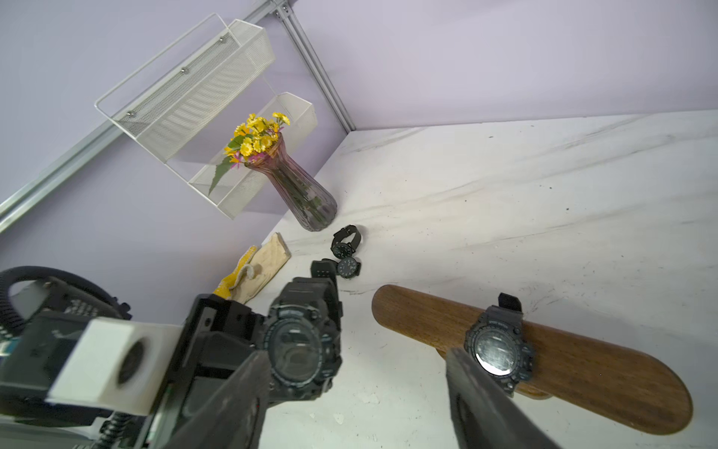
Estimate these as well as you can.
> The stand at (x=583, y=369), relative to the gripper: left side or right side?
Right
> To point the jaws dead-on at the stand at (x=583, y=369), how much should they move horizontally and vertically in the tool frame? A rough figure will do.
Right 0.17 meters; down 0.09 meters
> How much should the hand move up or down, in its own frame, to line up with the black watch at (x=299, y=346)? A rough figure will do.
Down 0.04 meters
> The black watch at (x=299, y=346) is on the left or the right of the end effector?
Left
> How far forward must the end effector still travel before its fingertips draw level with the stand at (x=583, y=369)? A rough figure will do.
0.06 meters
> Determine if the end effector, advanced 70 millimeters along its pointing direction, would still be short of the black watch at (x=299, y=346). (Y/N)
N
